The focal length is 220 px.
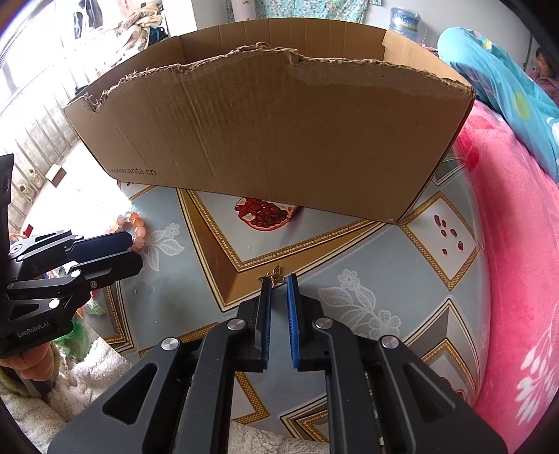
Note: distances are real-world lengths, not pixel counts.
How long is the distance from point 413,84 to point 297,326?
10.8cm

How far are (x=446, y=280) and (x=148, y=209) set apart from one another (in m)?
0.248

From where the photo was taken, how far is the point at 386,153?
9.3 centimetres

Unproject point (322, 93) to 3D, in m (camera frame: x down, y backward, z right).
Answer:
(-0.058, -0.075, 0.019)

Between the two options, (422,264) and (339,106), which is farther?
(422,264)

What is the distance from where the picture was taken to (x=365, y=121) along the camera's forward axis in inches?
3.21

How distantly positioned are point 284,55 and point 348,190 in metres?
0.088

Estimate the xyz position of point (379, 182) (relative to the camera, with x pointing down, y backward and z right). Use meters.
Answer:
(-0.028, -0.112, 0.059)

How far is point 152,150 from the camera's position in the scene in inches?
5.23

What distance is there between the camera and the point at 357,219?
148mm

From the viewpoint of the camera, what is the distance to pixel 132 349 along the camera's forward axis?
0.108 meters

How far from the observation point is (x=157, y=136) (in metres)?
0.119

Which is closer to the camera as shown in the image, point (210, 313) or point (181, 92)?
point (181, 92)

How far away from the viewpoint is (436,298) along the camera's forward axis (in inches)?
4.38

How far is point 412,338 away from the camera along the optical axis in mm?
102

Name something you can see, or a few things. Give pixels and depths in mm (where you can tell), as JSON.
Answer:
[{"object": "small gold butterfly charm", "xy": [271, 274]}, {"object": "patterned tablecloth", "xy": [366, 258], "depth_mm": 133}]

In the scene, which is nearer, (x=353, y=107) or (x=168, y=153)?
(x=353, y=107)

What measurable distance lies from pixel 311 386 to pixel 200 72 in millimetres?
171
